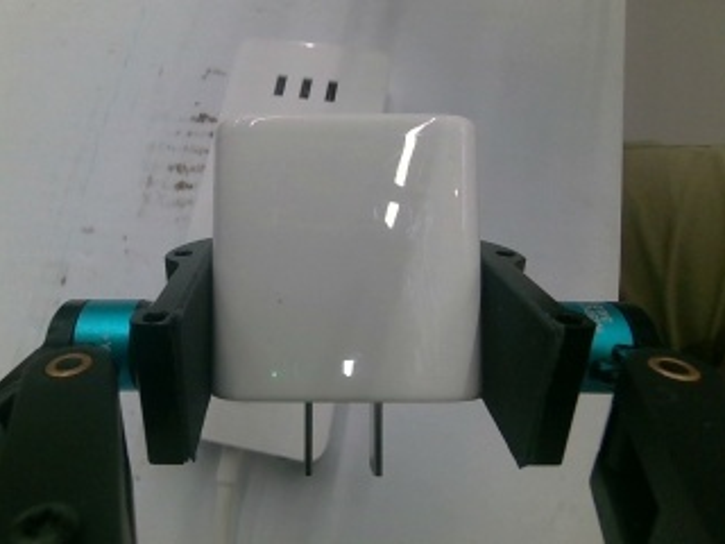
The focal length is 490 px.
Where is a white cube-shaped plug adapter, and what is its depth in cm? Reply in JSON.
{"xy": [350, 266], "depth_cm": 8.2}
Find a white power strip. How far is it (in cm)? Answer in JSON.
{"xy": [295, 78], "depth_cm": 26.6}
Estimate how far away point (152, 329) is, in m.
0.070
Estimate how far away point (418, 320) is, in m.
0.083
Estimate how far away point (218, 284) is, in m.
0.087
